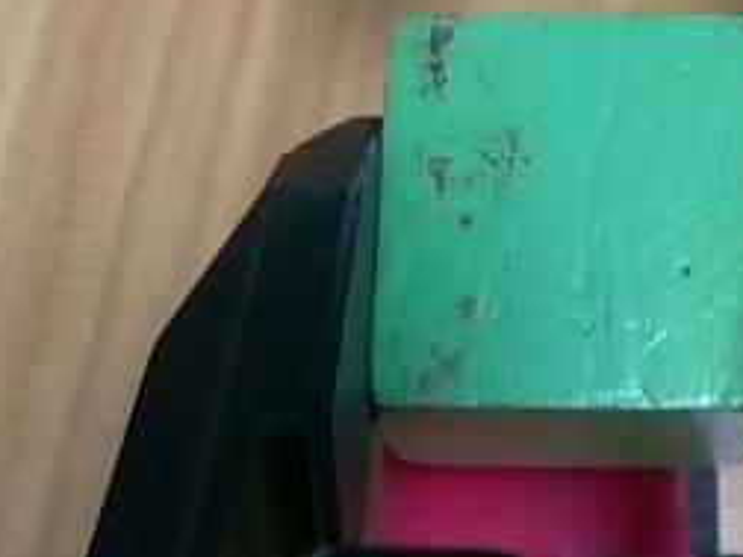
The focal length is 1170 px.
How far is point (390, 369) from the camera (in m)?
0.101
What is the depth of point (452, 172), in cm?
10.9
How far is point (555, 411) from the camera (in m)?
0.101
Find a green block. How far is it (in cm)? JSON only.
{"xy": [591, 290], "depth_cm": 10.4}
